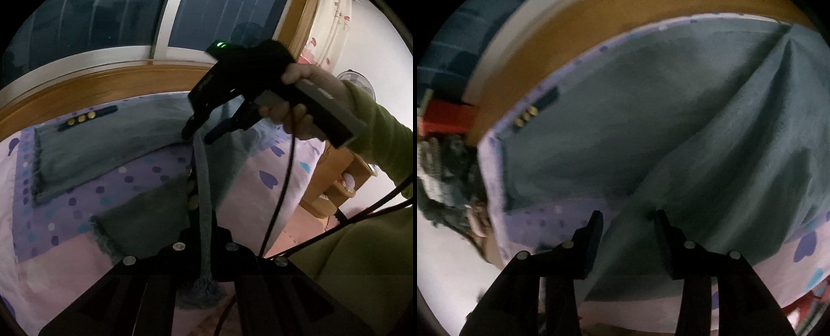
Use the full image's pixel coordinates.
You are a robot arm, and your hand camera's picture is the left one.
Euclidean distance the spot at pixel (x=142, y=154) to the blue-grey garment seen at (x=108, y=144):
6 centimetres
the spot at pixel (x=266, y=153) → the spot at pixel (x=142, y=82) length:
33 centimetres
the blue-grey garment seen at (x=108, y=144) camera range:
20 centimetres
